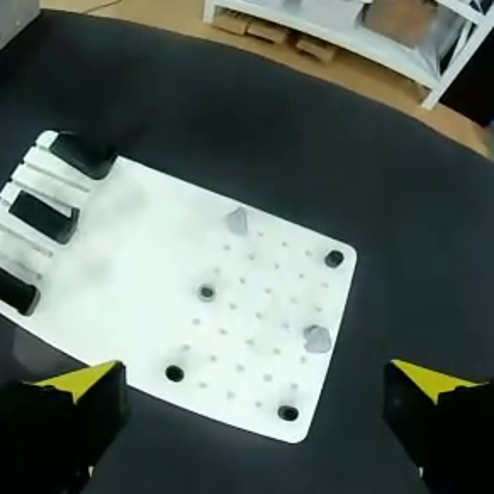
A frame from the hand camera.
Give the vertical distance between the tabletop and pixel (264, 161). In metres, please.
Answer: 0.000
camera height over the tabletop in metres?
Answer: 0.255
